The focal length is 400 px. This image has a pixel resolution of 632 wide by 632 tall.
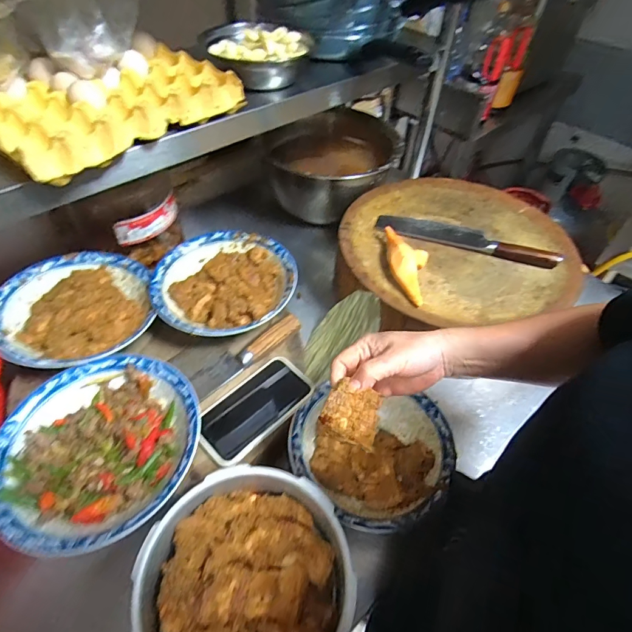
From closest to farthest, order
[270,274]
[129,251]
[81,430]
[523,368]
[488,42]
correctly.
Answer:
[523,368], [81,430], [270,274], [129,251], [488,42]

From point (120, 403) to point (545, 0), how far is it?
139.3cm

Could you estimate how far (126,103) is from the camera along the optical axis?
515 millimetres

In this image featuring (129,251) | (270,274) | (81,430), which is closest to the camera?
(81,430)

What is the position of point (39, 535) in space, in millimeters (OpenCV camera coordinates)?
(-259, 205, 374)

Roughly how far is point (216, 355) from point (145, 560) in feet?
0.88

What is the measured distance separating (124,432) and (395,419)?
0.36 metres

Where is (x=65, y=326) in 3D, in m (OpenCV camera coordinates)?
(-0.334, 0.013, 0.533)

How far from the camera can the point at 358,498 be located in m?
0.51

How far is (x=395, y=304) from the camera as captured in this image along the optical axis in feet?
1.99

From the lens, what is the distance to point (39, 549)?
0.36 meters

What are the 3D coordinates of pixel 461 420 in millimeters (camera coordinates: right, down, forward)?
(221, 159, 609)

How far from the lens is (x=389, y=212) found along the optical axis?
2.513ft

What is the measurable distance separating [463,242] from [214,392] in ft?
1.60

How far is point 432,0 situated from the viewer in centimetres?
65.6

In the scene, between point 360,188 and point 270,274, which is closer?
point 270,274

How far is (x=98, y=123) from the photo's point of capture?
1.462ft

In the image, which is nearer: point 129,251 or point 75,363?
point 75,363

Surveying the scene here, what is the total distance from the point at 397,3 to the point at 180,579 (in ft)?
2.78

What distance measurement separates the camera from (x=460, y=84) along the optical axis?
1.07 meters

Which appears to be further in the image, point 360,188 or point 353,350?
point 360,188

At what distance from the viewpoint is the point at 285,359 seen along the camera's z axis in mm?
568

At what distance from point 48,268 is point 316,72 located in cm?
56.3
